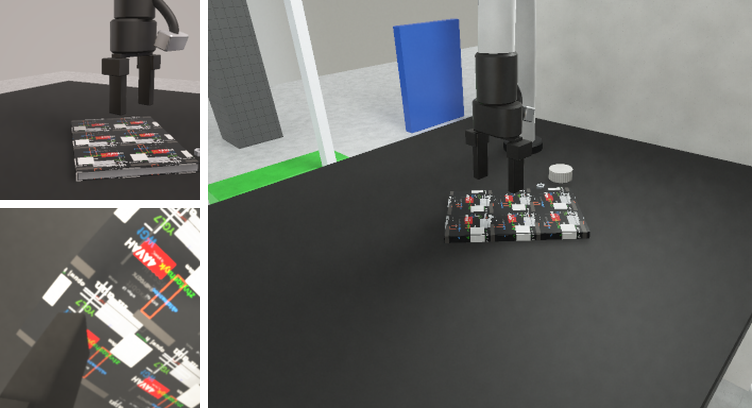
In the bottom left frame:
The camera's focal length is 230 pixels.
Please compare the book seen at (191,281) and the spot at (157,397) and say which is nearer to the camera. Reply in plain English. Measured from the camera, the closer of the book seen at (191,281) and the spot at (157,397) is the book seen at (191,281).
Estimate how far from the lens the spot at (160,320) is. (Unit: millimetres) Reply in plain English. The estimated depth of the spot at (160,320) from the camera is 142 millimetres.
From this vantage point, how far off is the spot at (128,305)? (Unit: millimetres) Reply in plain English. The camera is separated from the spot at (128,305) by 141 millimetres.
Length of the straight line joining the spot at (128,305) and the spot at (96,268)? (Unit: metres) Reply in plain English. The distance of the spot at (128,305) from the spot at (96,268) is about 0.030 metres.
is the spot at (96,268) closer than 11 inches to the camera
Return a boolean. True
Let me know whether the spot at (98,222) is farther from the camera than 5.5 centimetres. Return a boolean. True
